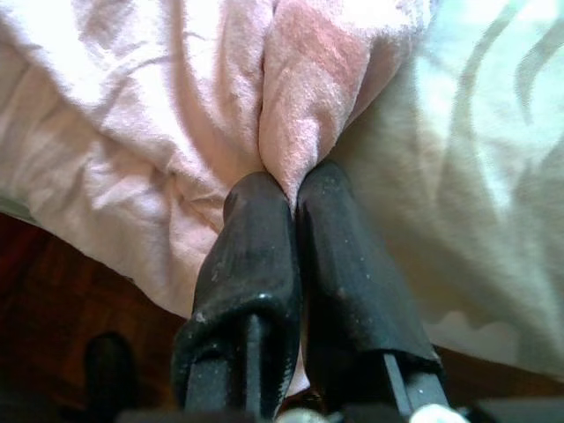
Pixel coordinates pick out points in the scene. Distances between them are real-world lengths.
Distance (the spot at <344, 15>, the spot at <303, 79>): 1.7 cm
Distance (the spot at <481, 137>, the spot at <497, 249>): 3.3 cm
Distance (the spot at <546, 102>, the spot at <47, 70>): 15.1 cm
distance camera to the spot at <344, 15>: 7.7 cm
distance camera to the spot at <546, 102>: 9.5 cm
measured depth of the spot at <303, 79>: 7.9 cm
